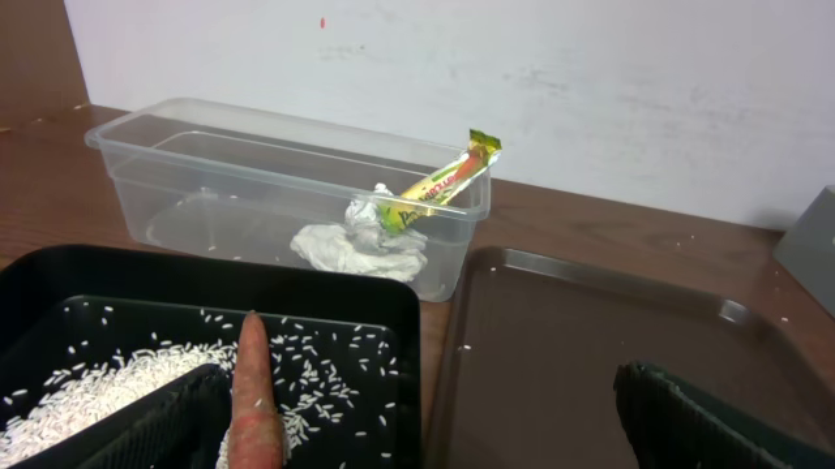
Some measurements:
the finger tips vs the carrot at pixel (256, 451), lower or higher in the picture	Higher
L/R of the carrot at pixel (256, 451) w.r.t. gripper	Left
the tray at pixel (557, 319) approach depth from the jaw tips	23.4 cm
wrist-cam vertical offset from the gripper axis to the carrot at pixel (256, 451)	Down by 11.7 cm
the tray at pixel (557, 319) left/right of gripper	Right
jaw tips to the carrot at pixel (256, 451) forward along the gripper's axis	7.0 cm
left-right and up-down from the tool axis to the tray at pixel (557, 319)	Right by 12.2 cm / down by 16.1 cm
